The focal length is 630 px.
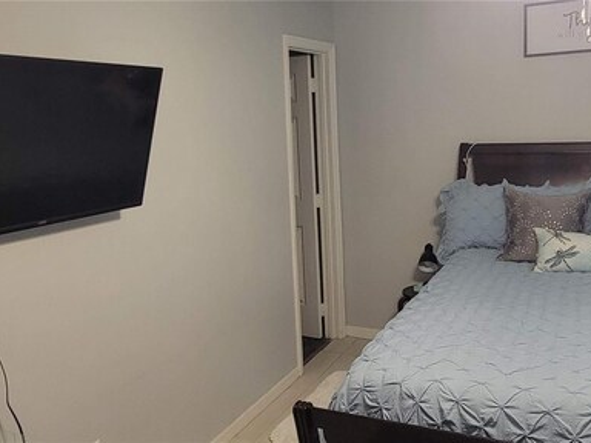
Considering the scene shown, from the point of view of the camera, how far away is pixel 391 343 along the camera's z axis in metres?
2.18

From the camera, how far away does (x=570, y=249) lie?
2.95 metres

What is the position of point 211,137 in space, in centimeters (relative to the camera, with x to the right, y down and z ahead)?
(-38, -38, 286)

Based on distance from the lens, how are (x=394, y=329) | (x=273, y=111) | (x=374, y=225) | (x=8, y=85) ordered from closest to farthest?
(x=8, y=85) → (x=394, y=329) → (x=273, y=111) → (x=374, y=225)

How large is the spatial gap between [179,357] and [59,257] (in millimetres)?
803

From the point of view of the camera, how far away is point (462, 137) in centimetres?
377

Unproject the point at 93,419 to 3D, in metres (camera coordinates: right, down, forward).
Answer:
(-0.73, 0.71, 2.30)

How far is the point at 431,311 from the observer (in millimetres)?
2477

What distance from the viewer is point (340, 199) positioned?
4176mm

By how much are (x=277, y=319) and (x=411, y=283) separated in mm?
1078

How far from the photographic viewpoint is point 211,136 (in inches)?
113

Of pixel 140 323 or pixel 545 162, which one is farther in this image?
pixel 545 162

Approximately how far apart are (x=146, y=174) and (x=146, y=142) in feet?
0.57

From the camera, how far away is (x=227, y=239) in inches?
119

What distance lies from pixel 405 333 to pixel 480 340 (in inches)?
10.5

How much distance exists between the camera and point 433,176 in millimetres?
3893

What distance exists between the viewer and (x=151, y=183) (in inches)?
99.0

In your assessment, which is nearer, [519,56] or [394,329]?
[394,329]

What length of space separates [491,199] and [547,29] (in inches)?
39.1

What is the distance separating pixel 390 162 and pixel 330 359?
4.30 ft

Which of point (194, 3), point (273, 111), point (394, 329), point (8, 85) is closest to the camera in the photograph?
point (8, 85)

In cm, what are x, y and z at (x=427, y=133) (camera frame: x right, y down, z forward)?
(81, -55, 386)
